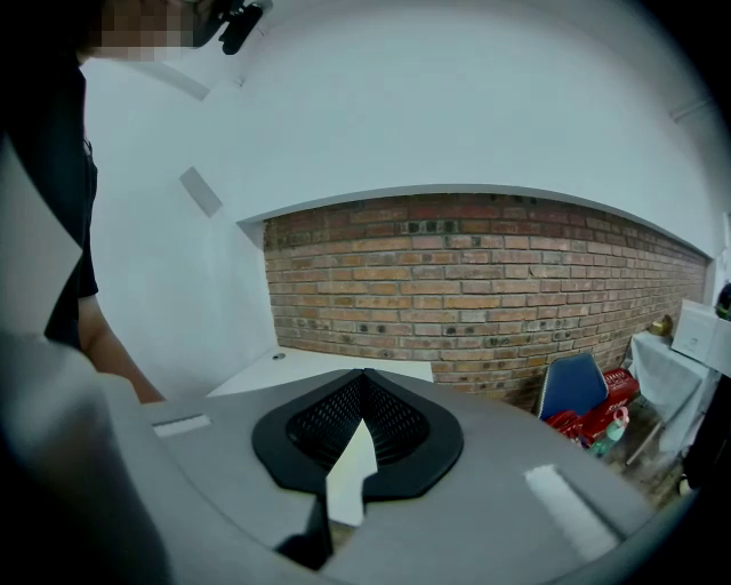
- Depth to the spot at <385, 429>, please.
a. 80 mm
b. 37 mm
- a
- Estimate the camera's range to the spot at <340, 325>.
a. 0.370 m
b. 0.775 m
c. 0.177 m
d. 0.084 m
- b
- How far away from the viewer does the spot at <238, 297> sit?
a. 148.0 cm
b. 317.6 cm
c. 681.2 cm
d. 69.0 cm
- d
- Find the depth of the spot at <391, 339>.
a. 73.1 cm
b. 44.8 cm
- a
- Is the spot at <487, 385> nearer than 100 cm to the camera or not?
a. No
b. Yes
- b
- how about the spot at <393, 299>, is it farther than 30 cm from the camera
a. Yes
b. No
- a
